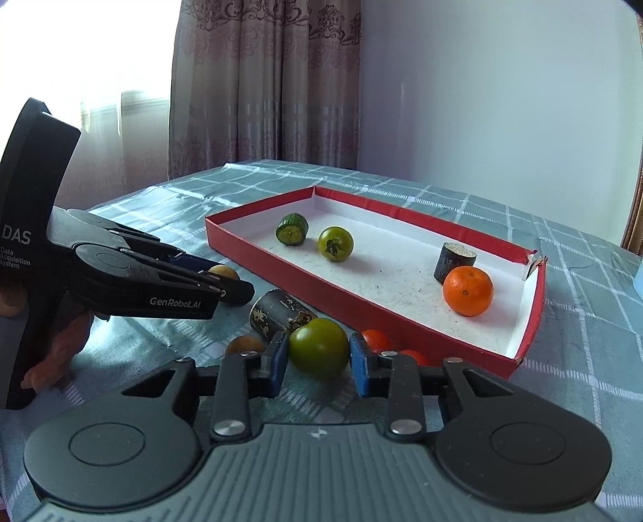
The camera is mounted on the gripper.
> What distance is the point at (x=520, y=88) from the camera at?
74 centimeters
> In this picture, how far from the camera is the point at (x=331, y=71)?
112 centimeters
> Does the point at (x=519, y=337) lie farther from the camera than the point at (x=368, y=188)? (Y/N)
N
> Distance from camera: which is greater, the point at (x=257, y=231) or the point at (x=450, y=396)?
the point at (x=257, y=231)
> How far off is the point at (x=293, y=193) from whoever took this picture?
40 centimeters
> What is the true 3D distance from the point at (x=368, y=188) to the point at (x=331, y=71)?
92 centimeters
